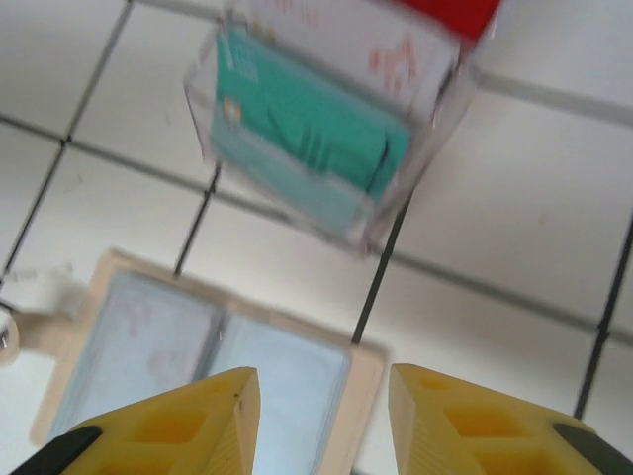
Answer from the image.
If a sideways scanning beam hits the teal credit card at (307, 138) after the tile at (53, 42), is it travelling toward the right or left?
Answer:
right
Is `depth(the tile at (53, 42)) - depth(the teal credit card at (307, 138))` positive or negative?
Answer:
positive
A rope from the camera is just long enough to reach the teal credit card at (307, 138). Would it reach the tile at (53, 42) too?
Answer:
no
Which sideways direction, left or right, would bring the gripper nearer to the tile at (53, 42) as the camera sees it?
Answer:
left
